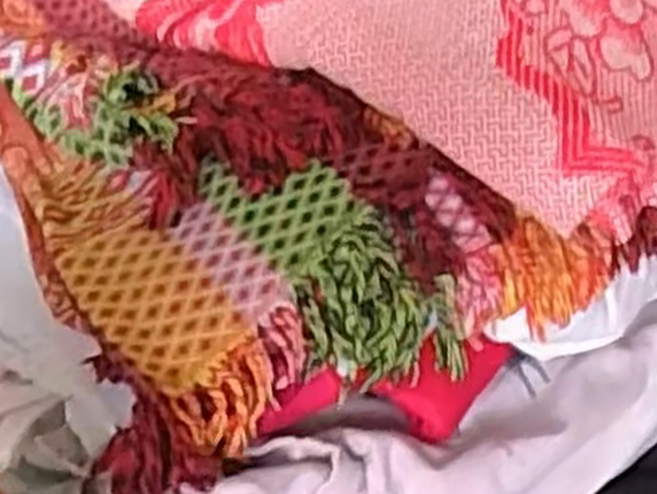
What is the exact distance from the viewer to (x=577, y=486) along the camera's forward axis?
22.62 inches

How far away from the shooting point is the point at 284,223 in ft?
1.719

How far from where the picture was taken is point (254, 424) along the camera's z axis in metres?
0.506

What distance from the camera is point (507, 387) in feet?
1.929

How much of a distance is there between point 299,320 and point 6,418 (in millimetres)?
295

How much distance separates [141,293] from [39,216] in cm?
10.6

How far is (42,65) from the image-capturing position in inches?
26.16

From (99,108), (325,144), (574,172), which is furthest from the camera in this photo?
(99,108)

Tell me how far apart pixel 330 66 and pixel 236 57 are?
86 mm

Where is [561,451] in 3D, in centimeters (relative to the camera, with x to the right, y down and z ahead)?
(12.8, 11.3, 56.5)

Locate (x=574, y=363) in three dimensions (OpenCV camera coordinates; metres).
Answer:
(0.144, 0.068, 0.601)

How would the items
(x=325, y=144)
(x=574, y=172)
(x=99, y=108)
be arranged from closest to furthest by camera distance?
(x=574, y=172) < (x=325, y=144) < (x=99, y=108)

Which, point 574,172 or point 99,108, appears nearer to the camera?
point 574,172

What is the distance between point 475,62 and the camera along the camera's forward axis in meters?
0.498

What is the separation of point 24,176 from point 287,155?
0.597 feet

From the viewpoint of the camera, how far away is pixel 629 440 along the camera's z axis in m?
0.591

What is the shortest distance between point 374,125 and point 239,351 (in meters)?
0.133

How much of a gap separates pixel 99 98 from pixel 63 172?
5.5cm

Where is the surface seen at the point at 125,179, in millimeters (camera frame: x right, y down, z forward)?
(-111, -37, 586)

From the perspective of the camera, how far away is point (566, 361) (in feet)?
1.984

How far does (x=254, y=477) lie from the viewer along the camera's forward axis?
0.503 metres

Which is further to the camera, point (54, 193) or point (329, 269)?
point (54, 193)

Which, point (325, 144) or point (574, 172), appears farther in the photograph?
point (325, 144)
